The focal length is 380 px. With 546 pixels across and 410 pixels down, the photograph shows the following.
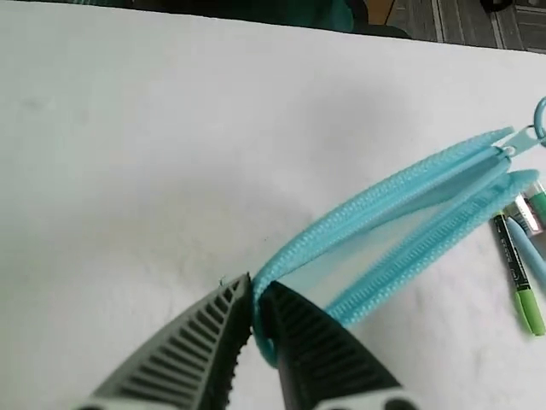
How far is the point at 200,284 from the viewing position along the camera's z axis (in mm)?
339

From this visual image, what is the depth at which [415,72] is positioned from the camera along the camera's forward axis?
1.400ft

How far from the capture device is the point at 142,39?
17.25 inches

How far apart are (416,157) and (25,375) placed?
399mm

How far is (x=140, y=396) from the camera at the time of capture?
82mm

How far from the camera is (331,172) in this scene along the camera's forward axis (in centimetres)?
38.1

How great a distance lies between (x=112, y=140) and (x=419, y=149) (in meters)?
0.311

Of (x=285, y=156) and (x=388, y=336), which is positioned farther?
(x=285, y=156)

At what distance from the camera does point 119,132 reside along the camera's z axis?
0.394 metres

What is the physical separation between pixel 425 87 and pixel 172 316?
347 mm

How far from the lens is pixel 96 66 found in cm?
42.4

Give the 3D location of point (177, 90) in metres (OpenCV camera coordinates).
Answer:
(-0.101, -0.125, 0.414)

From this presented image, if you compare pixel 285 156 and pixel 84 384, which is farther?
pixel 285 156

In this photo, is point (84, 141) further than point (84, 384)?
Yes

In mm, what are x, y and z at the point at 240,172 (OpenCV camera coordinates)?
(-32, -33, 379)

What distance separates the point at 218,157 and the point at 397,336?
233 mm

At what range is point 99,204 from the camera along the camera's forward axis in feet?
1.197
